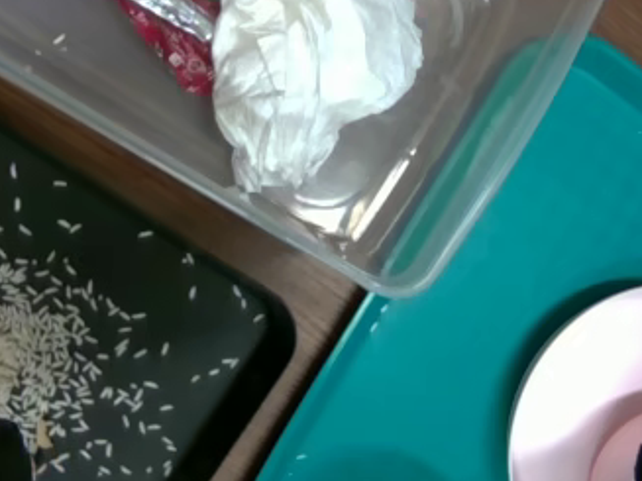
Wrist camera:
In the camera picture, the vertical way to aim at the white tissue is up.
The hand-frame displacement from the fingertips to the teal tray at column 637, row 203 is 18.2 cm right, 8.1 cm down and 28.3 cm forward.
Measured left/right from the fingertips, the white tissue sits 0.8 cm left.
